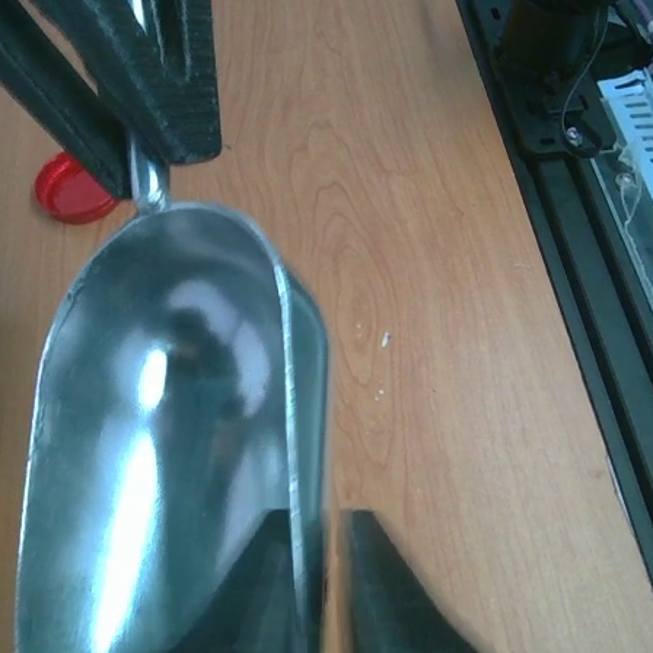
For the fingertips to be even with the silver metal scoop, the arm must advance 1.5 inches.
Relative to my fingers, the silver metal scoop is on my left.
